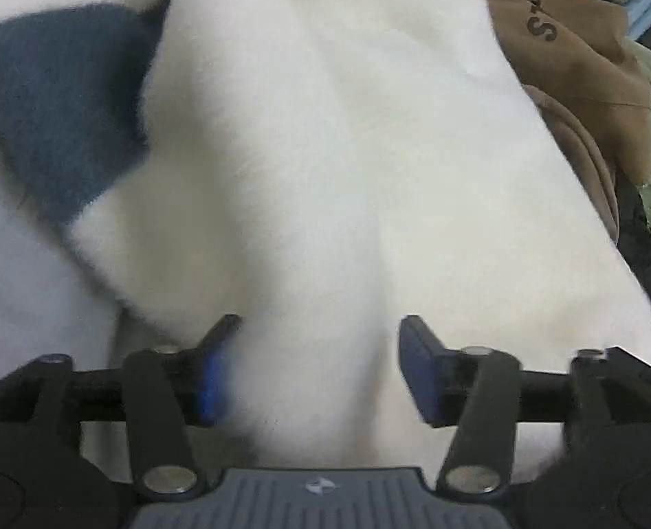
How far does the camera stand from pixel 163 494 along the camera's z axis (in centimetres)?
6.0

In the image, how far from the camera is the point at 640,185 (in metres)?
0.66

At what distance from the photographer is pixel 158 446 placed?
0.07 m

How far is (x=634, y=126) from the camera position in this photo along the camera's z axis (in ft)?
2.02

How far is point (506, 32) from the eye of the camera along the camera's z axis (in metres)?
0.57

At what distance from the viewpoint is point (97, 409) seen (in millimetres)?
88

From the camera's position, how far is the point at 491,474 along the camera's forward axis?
65 mm

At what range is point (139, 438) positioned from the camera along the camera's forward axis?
0.239ft

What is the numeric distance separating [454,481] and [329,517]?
0.02m

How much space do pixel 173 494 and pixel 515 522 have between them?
4.3cm

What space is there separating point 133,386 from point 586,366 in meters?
0.09

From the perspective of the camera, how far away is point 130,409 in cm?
8.1

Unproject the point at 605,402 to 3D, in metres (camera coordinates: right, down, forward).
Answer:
(0.050, 0.026, 0.081)

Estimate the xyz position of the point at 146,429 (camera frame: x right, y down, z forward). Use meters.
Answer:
(-0.028, 0.026, 0.075)

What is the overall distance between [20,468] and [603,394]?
0.10 meters

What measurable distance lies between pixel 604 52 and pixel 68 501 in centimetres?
81.2

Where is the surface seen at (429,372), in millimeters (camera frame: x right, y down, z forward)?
(22, 23, 109)
